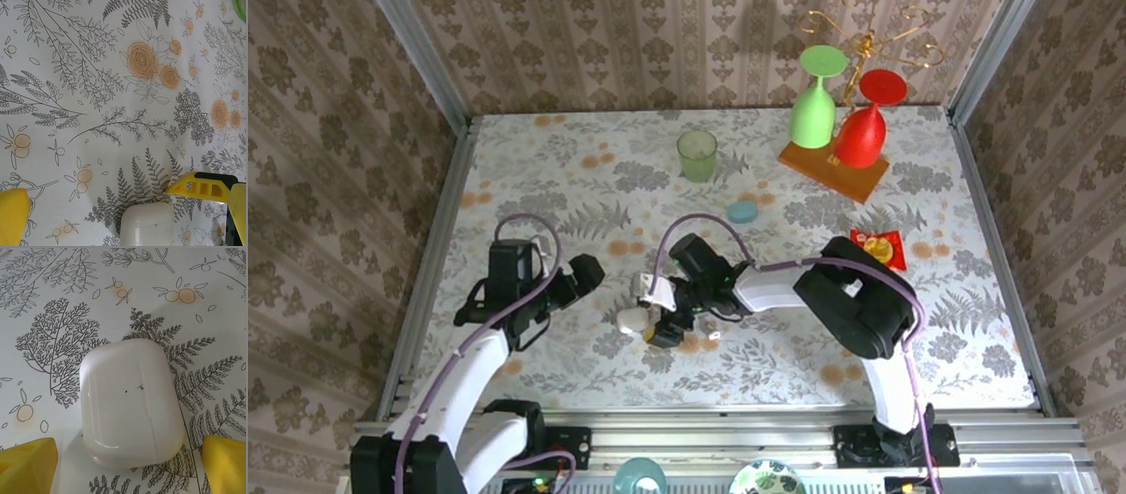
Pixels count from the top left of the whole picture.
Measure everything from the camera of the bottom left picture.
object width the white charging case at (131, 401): 4 cm
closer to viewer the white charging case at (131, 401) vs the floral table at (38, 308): the white charging case
